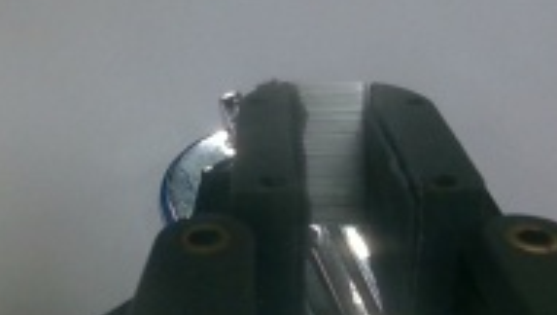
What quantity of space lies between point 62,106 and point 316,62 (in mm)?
79

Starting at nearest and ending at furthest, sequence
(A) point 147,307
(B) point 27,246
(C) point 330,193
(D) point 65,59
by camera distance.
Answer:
(A) point 147,307
(C) point 330,193
(B) point 27,246
(D) point 65,59

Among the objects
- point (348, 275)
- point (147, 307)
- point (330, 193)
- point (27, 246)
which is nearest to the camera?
point (147, 307)

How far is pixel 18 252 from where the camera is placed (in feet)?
0.57

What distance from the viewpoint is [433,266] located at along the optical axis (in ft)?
0.25

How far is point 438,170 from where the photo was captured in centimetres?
7.7

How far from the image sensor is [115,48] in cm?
20.0

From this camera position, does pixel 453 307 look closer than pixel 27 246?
Yes

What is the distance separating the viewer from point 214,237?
71mm

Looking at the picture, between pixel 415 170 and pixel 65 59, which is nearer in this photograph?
pixel 415 170

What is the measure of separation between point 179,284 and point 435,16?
0.16 meters

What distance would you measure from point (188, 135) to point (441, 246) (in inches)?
4.81

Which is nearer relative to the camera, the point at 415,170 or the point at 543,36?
the point at 415,170

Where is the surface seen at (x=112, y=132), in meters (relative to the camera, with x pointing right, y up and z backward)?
(-0.049, 0.008, -0.188)

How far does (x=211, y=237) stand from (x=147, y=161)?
0.12 metres

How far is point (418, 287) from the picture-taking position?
7.7 centimetres

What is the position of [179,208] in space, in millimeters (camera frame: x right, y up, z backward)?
(-25, -13, -164)

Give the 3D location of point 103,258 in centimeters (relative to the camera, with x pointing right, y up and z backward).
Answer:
(-4.7, -2.7, -17.3)

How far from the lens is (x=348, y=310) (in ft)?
0.39

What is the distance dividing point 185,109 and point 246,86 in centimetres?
2.0

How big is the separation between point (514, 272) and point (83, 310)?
130 millimetres

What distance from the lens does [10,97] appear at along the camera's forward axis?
193mm

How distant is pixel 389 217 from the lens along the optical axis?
0.09m
